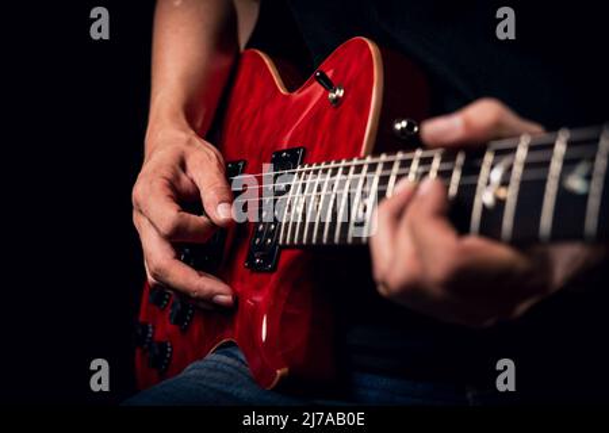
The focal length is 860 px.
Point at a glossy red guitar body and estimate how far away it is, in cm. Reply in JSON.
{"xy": [297, 282], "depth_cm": 66.8}
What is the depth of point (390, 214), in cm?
53.3
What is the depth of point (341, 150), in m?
0.642
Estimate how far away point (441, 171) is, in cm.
54.1
